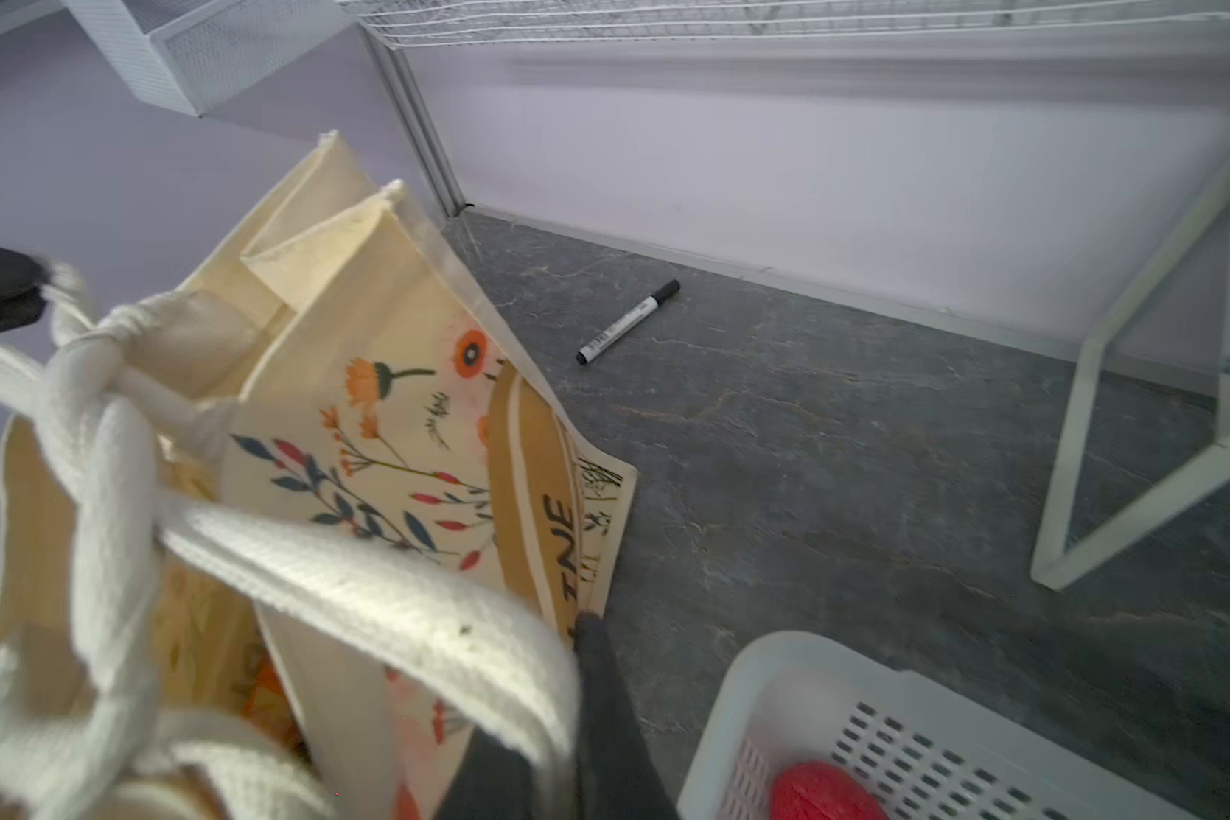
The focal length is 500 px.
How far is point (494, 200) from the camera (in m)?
0.76
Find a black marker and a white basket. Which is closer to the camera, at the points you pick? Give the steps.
Black marker: pixel (665, 293), depth ≈ 52.9 cm
White basket: pixel (808, 701), depth ≈ 23.3 cm
Compare the depths: 23.3 < 52.9
Answer: white basket
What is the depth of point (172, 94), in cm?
41.3
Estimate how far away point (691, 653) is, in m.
0.33
